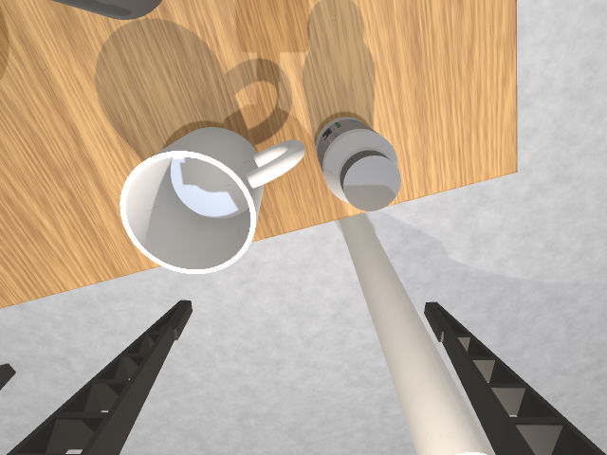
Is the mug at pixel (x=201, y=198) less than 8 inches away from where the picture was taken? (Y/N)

N

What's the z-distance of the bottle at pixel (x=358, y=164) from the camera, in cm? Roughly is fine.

It's 17 centimetres away.

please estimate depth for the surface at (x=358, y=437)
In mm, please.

1796 millimetres from the camera.

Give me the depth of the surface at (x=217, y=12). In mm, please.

I'd estimate 225 millimetres.

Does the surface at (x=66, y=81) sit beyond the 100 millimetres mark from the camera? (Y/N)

Y

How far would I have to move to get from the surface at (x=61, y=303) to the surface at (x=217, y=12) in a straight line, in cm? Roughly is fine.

That's roughly 154 centimetres.

